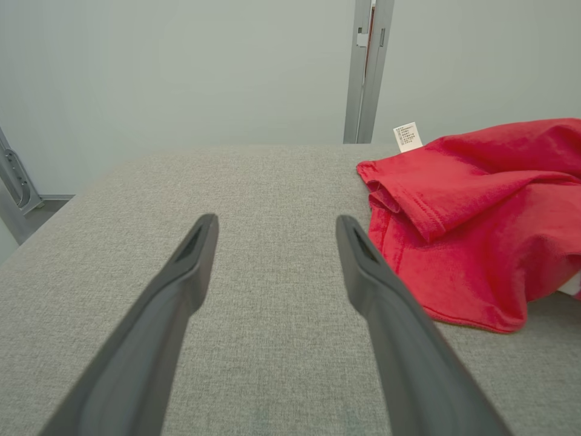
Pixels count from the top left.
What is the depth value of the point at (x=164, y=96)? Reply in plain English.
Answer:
70.8 centimetres.
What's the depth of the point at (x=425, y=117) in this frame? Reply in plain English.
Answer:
The camera is 73.3 centimetres from the point at (x=425, y=117).
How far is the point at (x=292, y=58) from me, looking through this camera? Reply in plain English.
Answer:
Looks like 65.7 centimetres.
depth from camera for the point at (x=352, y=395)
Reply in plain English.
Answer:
That's 17.2 centimetres.
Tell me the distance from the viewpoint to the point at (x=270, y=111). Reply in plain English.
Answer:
About 72.9 centimetres from the camera.
